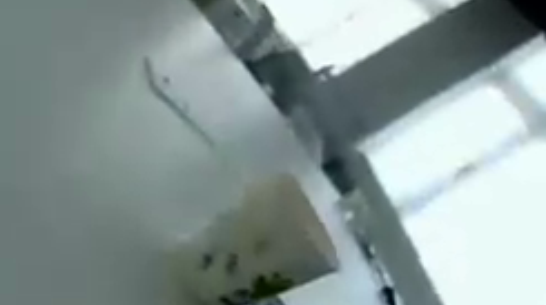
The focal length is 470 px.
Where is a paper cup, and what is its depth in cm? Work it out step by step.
Location: (270, 243)
Edge pixels: (230, 210), (272, 294)
Apparent size = √((272 − 230)² + (294 − 210)²) = 94 px
Physical size ≈ 5.2 cm
Distance from the camera = focal length × physical size / apparent size = 470 × 5.2 / 94 = 26.0 cm
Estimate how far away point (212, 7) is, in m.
3.275
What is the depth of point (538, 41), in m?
2.539
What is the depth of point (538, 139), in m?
2.334
